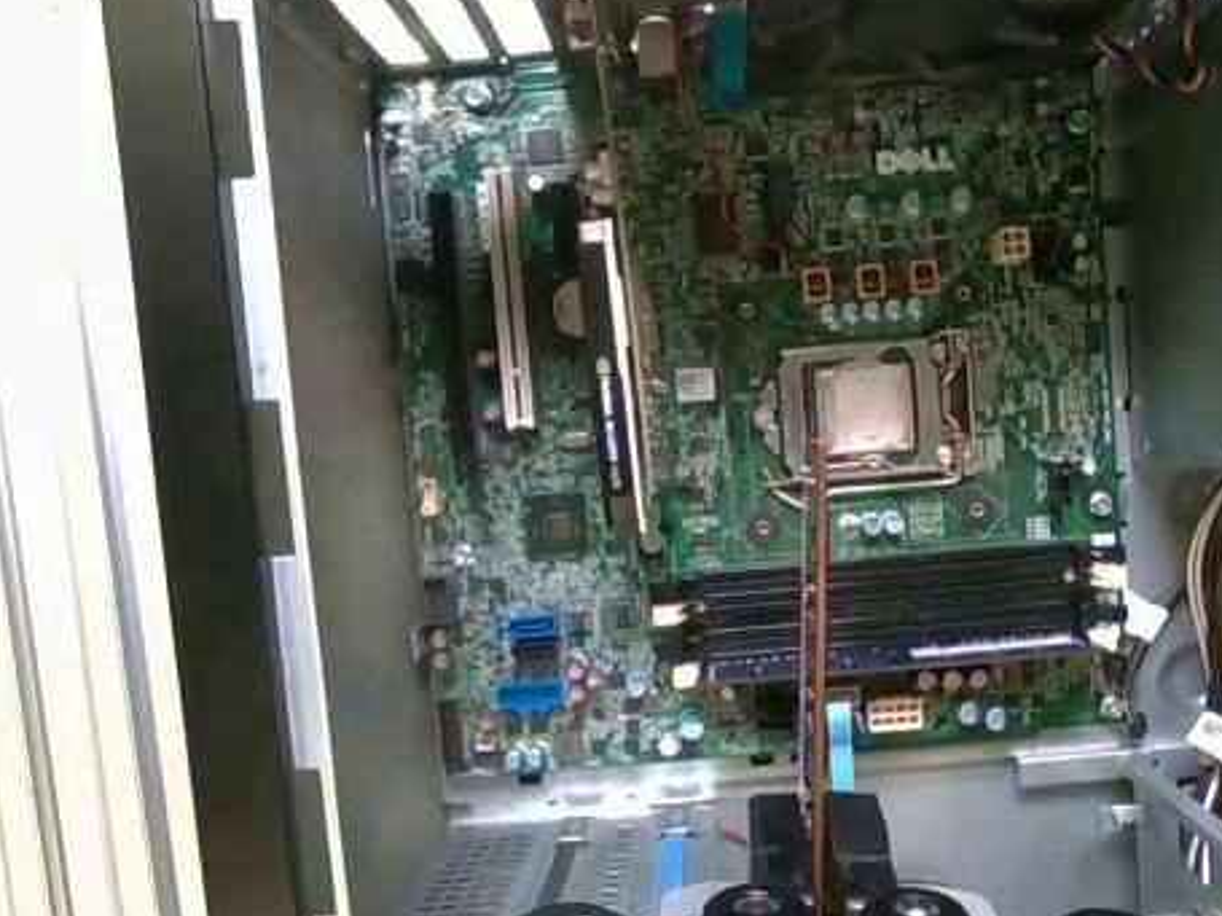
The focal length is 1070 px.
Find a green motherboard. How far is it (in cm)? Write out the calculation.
Position in the image: (866, 294)
Edges: (410, 430), (1106, 382)
Apparent span = sqrt((1106 - 410)^2 + (430 - 382)^2) = 698 px
Real span ≈ 24.3 cm
Depth = focal length * real span / apparent span = 1070 * 24.3 / 698 = 37.3 cm
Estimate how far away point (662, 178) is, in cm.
36.4
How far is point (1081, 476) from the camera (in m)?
0.37
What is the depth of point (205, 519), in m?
0.21
